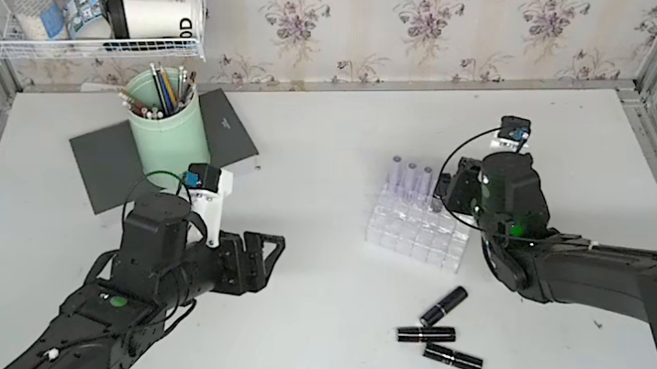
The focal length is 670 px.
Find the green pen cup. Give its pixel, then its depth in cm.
(166, 115), 91.9 cm
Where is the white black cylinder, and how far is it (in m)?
(131, 12), 0.936 m
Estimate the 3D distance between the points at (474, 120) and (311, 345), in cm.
52.2
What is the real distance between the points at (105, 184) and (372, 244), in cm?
42.4
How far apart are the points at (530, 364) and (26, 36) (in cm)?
82.8
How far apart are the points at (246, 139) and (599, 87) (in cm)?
68.5
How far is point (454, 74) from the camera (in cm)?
126.8
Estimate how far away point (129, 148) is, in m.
1.001
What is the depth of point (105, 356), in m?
0.570
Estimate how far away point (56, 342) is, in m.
0.553
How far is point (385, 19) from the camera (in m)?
1.173
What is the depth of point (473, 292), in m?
0.961
